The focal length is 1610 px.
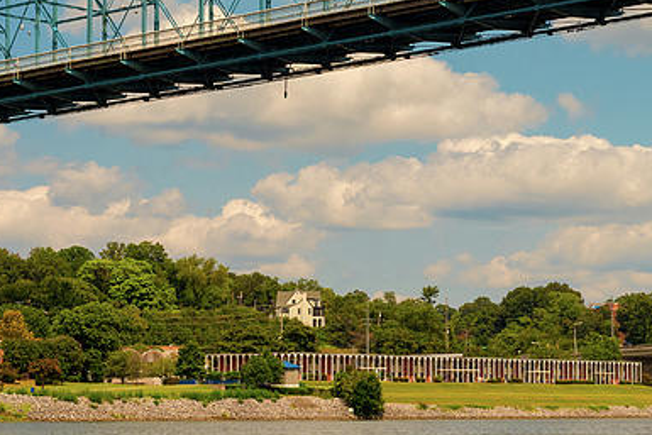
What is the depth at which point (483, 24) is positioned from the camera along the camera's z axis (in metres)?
75.1

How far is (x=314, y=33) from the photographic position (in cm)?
7903

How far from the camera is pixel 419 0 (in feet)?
243

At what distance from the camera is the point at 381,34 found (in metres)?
76.4

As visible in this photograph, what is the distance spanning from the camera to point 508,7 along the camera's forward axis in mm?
72983
